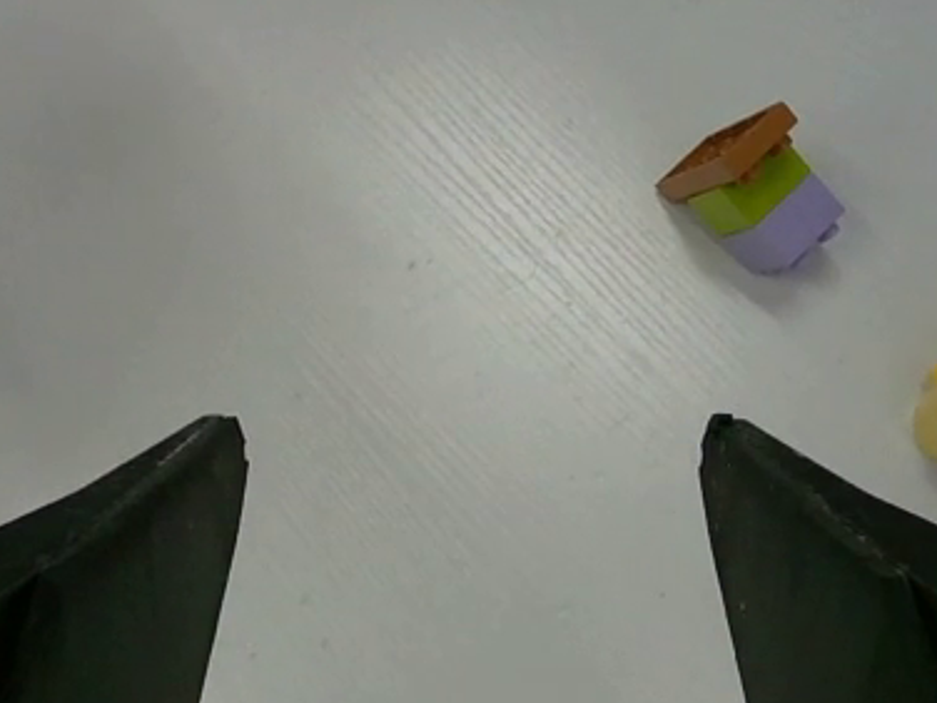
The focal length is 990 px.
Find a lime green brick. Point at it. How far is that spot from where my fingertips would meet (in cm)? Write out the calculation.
Where the fingertips would meet: pixel (467, 437), depth: about 14.9 cm
Lime green brick: pixel (733, 205), depth: about 34.5 cm
Forward = object depth - fingertip depth = 34.5 - 14.9 = 19.6 cm
Right of the fingertips: about 9.4 cm
Down from the fingertips: about -5.4 cm
Total distance = sqrt(forward^2 + right^2 + down^2) = sqrt(19.6^2 + 9.4^2 + (-5.4)^2) = 22.4 cm
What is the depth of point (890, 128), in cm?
39.0
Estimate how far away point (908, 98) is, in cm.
39.3
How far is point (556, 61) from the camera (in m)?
0.42
